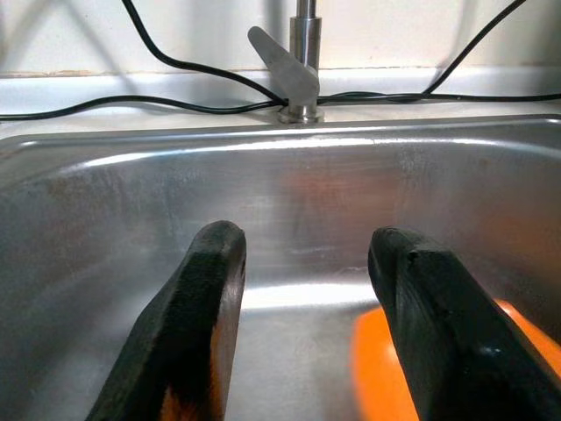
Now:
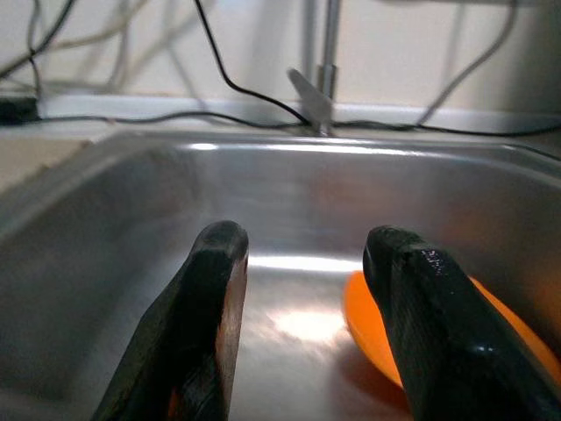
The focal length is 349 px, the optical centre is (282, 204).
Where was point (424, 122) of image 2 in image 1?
[436, 89]
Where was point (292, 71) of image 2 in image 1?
[253, 29]
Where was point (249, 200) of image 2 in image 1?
[209, 222]
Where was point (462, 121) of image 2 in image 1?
[486, 83]
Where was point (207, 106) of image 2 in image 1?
[136, 87]
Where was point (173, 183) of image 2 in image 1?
[92, 216]
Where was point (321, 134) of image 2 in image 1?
[301, 120]
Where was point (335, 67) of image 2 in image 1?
[315, 19]
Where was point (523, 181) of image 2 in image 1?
out of view
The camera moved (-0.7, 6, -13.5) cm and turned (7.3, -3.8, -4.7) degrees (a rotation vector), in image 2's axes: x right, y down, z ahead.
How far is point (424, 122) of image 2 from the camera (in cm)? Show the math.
Same point in image 1: (436, 89)
Lens distortion: small
Without the rotation = (436, 89) rotated by (-7.3, 3.8, 4.7) degrees = (466, 147)
Parallax in x = 466 - 424 = 42 px
Pixels from centre = 466 - 282 = 184 px
Depth = (focal length · move right - pixels from centre · move ahead) / parallax = (349 · (-0.7) - 184 · (-13.5)) / 42 = (-244.3 - (-2484)) / 42 = 2239.7 / 42 = 53.3 cm
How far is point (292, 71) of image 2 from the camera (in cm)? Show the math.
Same point in image 1: (253, 29)
Lens distortion: small
Without the rotation = (253, 29) rotated by (-7.3, 3.8, 4.7) degrees = (289, 81)
Parallax in y = 81 - 71 = 10 px
Pixels from centre = 81 - 204 = -123 px
Depth = (focal length · move down - pixels from centre · move ahead) / parallax = (349 · 6 - (-123) · (-13.5)) / 10 = (2094 - 1660.5) / 10 = 433.5 / 10 = 43.4 cm
